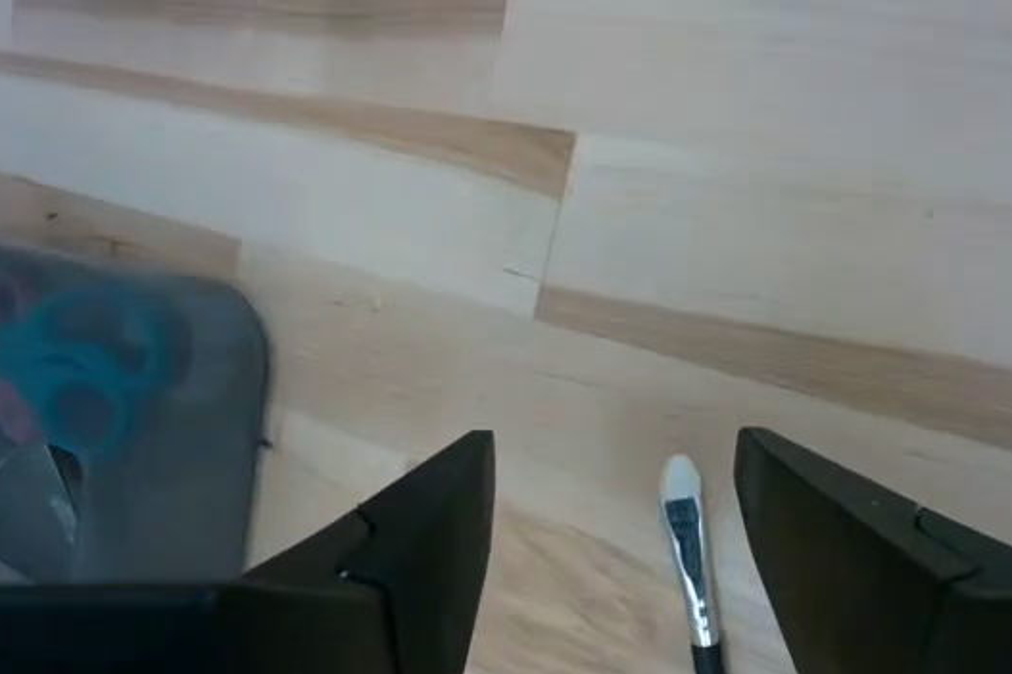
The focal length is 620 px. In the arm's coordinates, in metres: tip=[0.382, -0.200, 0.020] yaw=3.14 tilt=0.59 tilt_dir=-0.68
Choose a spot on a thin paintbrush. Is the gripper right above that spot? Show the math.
Thin paintbrush: pixel (688, 557)
Where the gripper would land: (677, 440)
Gap right in the picture ~ 0.003 m
Gap up in the picture ~ -0.025 m
Picture right, in the arm's axes = (cos(yaw), sin(yaw)) = (cos(3.14), sin(3.14)) = (-1.000, 0.002)
Picture up, in the arm's axes = (-sin(yaw), cos(yaw)) = (-0.002, -1.000)
Move = gap right * picture right + gap up * picture up = 0.003 * (-1.000, 0.002) + (-0.025) * (-0.002, -1.000) = (-0.003, 0.025) m
New position = tip + move = (0.382, -0.200) + (-0.003, 0.025) = (0.379, -0.175) m
Distance to move = sqrt((-0.003)**2 + 0.025**2) = 0.025 m
Lined up (within 0.02 m)? 0.025 >= 0.02, so no
